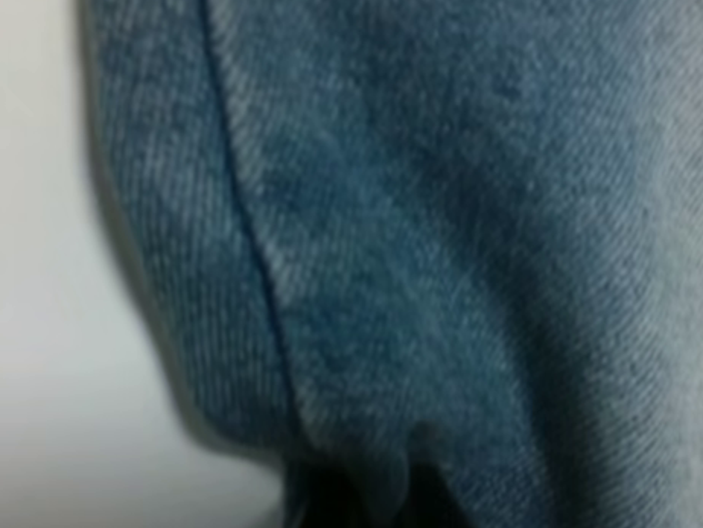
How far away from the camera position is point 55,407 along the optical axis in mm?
108

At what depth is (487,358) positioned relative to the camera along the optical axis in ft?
0.379

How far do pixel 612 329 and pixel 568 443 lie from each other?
0.016 meters

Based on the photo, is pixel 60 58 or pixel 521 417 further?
pixel 521 417

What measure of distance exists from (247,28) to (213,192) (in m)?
0.017

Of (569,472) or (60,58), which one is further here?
(569,472)

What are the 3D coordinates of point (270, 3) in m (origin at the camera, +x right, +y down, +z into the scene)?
(-0.009, -0.027, 0.098)

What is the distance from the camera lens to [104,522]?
113 millimetres

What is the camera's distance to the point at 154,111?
0.097 meters

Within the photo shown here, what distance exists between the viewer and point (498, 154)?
4.25 inches

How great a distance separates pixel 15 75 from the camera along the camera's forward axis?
9.8cm

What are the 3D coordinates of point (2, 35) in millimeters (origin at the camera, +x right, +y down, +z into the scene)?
(-36, -23, 97)

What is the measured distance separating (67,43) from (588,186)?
6.1cm

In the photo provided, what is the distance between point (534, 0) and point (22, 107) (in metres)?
0.058

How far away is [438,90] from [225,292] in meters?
0.033

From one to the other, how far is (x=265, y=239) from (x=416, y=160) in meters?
0.021

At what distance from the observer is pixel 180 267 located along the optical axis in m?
0.100

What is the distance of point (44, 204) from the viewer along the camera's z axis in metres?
0.102

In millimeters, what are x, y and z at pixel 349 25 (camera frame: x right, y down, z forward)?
(0, -26, 102)

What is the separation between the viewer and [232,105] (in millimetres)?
97

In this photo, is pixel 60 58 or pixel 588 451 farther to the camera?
pixel 588 451
